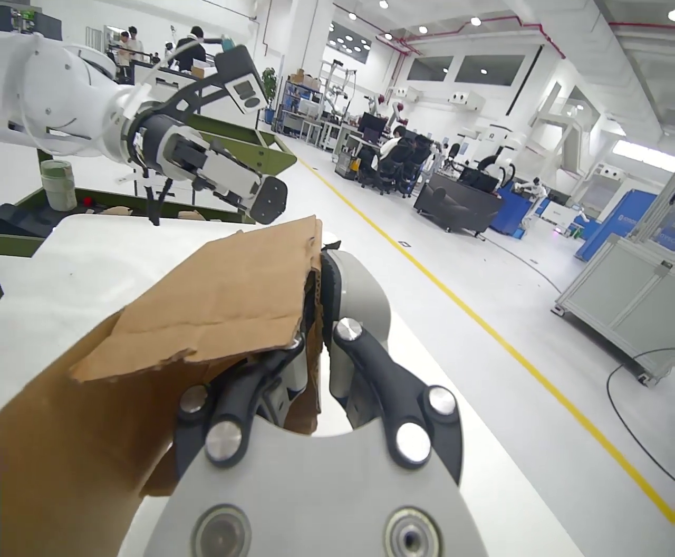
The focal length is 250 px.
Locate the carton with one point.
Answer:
[200,296]

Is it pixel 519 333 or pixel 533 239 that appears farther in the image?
pixel 533 239

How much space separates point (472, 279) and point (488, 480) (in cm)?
251.6

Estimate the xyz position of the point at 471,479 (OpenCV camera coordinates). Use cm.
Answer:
(16.5, 23.9, 27.5)

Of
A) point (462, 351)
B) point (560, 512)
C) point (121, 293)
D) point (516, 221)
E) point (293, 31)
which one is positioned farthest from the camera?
point (293, 31)

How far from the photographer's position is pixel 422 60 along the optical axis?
7.22 meters

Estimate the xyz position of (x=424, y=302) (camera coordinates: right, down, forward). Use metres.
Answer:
(0.700, 0.237, 1.820)

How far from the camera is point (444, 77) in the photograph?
6.96 m

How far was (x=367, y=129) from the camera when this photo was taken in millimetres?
4739

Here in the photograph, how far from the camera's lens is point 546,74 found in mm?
5284

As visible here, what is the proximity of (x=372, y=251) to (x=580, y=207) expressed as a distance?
753.4 cm

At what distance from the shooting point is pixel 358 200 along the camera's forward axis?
3588mm

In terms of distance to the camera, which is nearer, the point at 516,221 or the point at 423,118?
the point at 516,221

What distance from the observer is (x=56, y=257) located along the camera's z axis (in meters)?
0.39

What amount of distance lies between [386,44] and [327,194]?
22.636ft

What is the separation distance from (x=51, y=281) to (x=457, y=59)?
9.46m

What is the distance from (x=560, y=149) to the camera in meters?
5.99

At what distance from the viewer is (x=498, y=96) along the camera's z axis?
6089 millimetres
